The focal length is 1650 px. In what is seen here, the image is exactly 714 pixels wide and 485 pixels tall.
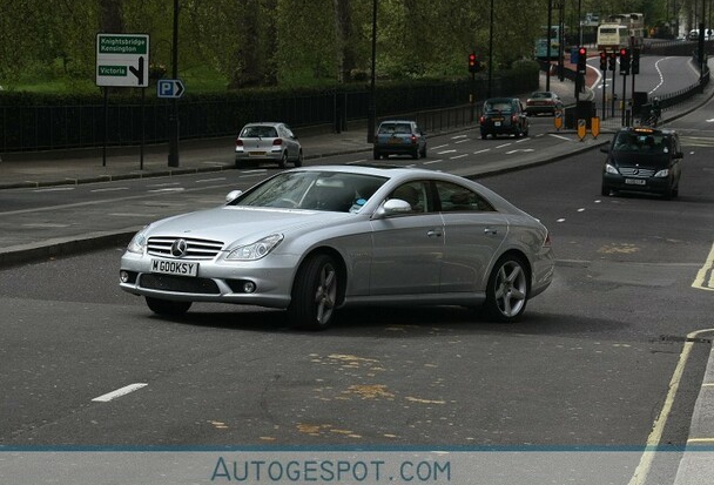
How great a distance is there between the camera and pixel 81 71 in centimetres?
5976

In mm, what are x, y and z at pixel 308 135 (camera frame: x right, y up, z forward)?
(-2225, 4879, 75363)

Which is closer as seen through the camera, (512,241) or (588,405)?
(588,405)

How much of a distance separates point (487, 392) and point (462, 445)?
189 centimetres

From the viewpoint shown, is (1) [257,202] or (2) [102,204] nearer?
(1) [257,202]

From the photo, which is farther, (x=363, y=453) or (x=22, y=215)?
(x=22, y=215)

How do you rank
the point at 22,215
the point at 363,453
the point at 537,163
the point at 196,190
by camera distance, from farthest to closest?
the point at 537,163, the point at 196,190, the point at 22,215, the point at 363,453

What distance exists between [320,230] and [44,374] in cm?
352

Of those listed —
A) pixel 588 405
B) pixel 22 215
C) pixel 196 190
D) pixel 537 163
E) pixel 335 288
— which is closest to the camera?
pixel 588 405

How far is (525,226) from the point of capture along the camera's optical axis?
1540cm

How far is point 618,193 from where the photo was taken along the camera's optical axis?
138 feet

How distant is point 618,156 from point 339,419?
32.4m

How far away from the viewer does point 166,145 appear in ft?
199

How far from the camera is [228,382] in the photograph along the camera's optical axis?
34.1ft

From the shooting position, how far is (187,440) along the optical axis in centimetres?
843

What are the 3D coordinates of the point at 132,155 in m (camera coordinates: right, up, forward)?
(-7.81, 3.02, 57.33)

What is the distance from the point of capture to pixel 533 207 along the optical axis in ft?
115

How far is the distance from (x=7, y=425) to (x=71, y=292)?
23.0 ft

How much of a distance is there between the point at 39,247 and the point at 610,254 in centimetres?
936

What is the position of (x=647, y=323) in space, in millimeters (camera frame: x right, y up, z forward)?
(2744, -765, 15591)

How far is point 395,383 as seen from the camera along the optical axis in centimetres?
1071

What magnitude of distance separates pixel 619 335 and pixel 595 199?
987 inches

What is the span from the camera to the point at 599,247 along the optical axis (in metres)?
25.6
